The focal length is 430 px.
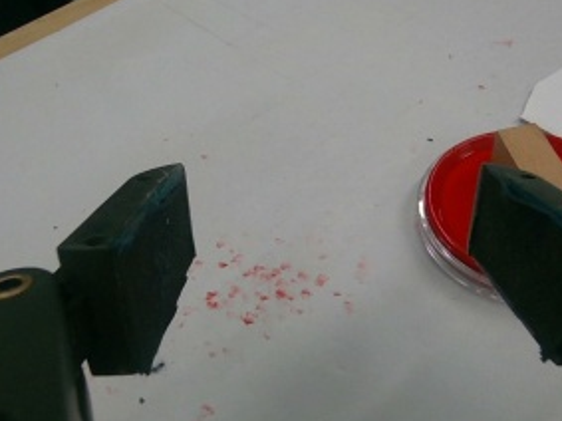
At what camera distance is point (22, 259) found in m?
0.220

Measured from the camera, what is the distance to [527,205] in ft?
0.278

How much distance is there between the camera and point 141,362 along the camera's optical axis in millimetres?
77

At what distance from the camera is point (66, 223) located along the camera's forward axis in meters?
0.230

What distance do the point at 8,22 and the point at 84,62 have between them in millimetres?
1465

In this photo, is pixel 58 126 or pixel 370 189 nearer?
pixel 370 189

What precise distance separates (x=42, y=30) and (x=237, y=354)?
1.223 feet

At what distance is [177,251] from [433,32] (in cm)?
24.0

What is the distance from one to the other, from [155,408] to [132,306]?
102 millimetres

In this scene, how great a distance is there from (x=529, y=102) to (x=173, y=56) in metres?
0.232

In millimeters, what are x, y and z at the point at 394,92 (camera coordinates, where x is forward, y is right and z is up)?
(240, 64, 66)

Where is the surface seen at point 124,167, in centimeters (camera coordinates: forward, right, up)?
(24.8, -8.7, 2.4)

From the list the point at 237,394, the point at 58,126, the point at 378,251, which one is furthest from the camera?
the point at 58,126

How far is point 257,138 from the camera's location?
0.785 feet

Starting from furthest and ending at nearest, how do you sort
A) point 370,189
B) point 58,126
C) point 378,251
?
1. point 58,126
2. point 370,189
3. point 378,251

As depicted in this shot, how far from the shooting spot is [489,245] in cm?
9.9

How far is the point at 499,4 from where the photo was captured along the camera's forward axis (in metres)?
0.271

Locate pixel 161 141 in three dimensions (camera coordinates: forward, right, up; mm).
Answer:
(255, -68, 39)

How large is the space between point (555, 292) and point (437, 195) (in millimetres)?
98

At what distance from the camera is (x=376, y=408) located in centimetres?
14.2

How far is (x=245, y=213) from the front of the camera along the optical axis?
208 mm

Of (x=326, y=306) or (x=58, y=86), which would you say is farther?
(x=58, y=86)

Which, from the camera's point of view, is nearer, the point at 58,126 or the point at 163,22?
the point at 58,126
